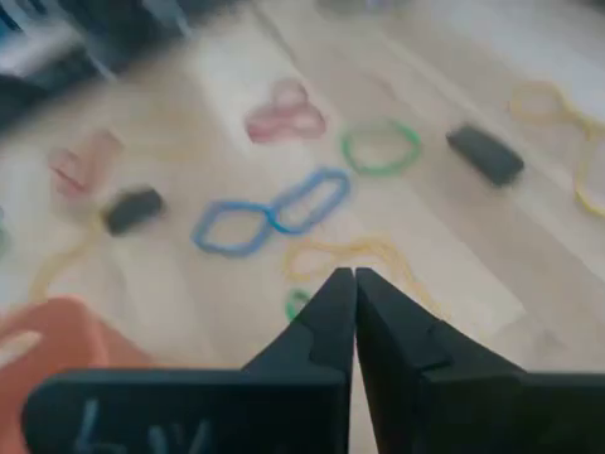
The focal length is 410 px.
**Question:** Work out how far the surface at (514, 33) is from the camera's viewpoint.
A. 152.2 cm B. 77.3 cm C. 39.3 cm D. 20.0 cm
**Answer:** C

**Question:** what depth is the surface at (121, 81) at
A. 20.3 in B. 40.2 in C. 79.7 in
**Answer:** A

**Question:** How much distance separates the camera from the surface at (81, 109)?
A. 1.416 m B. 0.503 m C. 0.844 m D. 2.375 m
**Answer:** B

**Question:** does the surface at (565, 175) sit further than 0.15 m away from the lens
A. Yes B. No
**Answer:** A

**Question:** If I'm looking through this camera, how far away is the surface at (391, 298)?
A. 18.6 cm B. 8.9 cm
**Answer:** B

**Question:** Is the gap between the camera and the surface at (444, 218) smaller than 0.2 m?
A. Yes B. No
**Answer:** B

